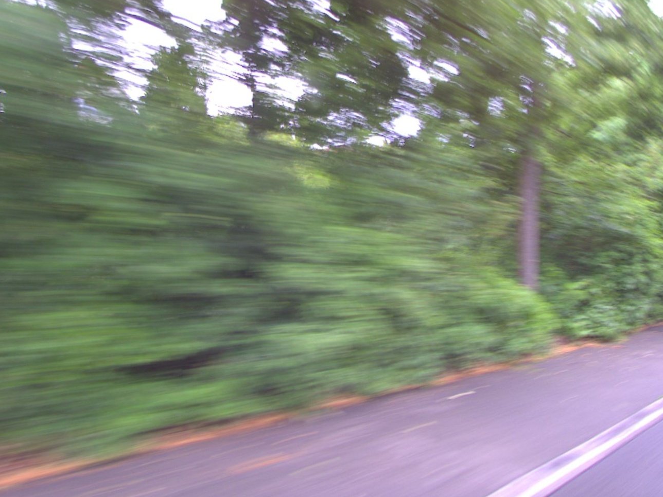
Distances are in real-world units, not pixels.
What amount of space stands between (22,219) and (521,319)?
6633 mm

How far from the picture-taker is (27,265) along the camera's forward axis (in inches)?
122

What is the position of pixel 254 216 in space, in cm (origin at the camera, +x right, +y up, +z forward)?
(-62, 24, 399)

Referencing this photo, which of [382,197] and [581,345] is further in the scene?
[581,345]

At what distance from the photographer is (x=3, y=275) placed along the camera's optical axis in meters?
3.13

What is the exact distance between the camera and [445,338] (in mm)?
6185

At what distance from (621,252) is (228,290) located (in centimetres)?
881

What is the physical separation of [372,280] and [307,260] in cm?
82

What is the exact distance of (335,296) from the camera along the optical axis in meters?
4.58

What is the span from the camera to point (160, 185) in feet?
11.0

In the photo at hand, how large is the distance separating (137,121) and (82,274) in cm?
106

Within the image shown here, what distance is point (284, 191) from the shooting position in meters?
4.03

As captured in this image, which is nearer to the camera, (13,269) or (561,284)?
(13,269)

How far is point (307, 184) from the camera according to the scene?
4.66 m

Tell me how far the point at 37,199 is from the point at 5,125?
0.58 m

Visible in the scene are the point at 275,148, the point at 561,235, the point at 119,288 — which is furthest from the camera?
the point at 561,235

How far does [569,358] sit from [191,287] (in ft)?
20.3

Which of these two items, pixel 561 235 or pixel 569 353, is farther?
pixel 561 235

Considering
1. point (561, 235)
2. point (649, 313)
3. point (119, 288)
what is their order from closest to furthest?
point (119, 288)
point (561, 235)
point (649, 313)

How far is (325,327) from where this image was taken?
4.88 m

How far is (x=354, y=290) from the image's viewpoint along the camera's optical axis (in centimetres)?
438

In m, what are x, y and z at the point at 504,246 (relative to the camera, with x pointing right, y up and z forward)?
(4.15, 0.04, 12.82)

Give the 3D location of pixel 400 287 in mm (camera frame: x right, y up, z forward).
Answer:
(644, -366, 4955)
